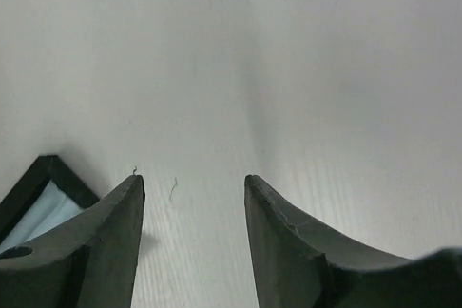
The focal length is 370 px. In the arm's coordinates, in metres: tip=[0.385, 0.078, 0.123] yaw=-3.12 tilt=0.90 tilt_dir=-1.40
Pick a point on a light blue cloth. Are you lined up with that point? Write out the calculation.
Light blue cloth: at (53, 207)
Spot straight below the gripper: (224, 164)
Offset right in the picture ~ -0.132 m
Offset up in the picture ~ -0.034 m
Picture right, in the arm's axes = (cos(yaw), sin(yaw)) = (cos(-3.12), sin(-3.12)) = (-1.000, -0.022)
Picture up, in the arm's axes = (-sin(yaw), cos(yaw)) = (0.022, -1.000)
Move = offset right * picture right + offset up * picture up = -0.132 * (-1.000, -0.022) + (-0.034) * (0.022, -1.000) = (0.131, 0.037) m
Target = tip + move = (0.385, 0.078) + (0.131, 0.037) = (0.516, 0.115) m
Distance to move = sqrt(0.131**2 + 0.037**2) = 0.136 m
Lined up (within 0.02 m)? 0.136 >= 0.02, so no
